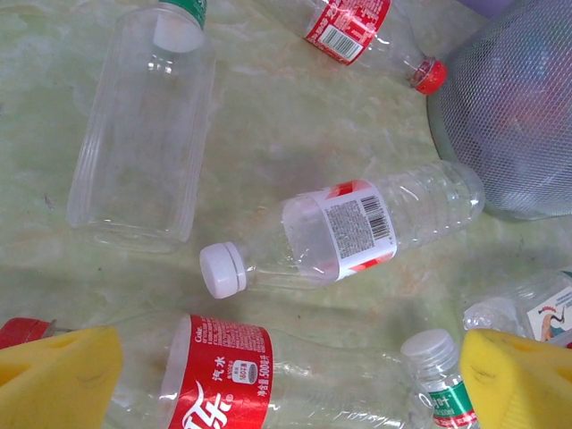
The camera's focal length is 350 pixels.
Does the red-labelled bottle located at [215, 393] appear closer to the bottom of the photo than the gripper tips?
yes
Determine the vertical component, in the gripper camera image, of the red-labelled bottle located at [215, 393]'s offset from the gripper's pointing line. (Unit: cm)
down 8.4
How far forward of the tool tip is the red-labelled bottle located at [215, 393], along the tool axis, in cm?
3.5
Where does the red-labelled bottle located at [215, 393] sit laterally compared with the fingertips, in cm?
left 3.5
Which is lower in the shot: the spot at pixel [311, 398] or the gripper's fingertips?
the spot at pixel [311, 398]
